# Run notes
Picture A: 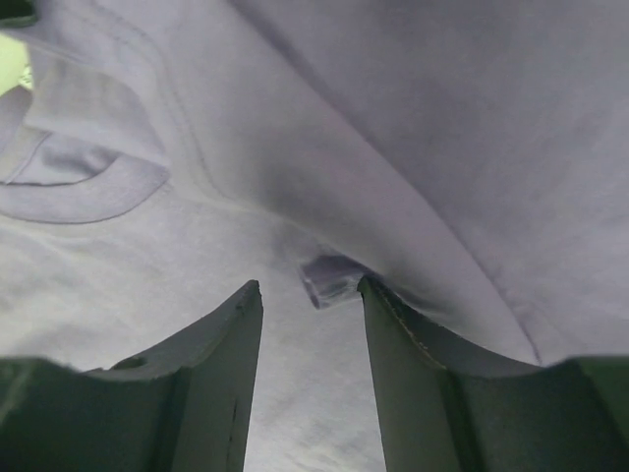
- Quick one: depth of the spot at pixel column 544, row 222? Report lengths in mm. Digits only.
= 139
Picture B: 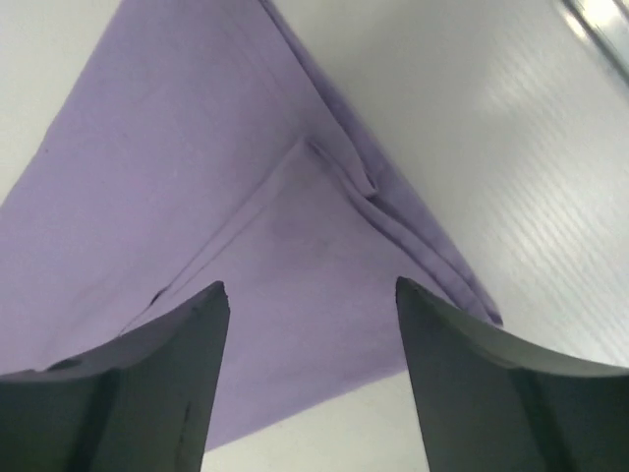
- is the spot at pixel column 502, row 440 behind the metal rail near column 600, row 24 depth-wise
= No.
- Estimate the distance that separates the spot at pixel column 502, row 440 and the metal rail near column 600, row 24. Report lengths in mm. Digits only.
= 147
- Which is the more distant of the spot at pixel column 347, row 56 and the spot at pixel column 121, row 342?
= spot at pixel column 347, row 56
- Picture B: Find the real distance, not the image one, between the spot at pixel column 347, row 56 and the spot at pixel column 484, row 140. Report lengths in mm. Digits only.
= 69
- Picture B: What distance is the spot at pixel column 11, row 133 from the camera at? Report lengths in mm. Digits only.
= 241
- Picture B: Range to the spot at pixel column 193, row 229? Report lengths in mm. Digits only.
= 226
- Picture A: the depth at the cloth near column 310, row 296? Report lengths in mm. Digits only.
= 174
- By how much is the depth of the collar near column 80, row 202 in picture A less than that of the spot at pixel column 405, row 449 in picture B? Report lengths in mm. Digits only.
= 49
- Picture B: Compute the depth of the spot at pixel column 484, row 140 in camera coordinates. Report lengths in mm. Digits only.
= 160
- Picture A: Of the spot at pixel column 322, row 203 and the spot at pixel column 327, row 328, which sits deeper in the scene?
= spot at pixel column 327, row 328
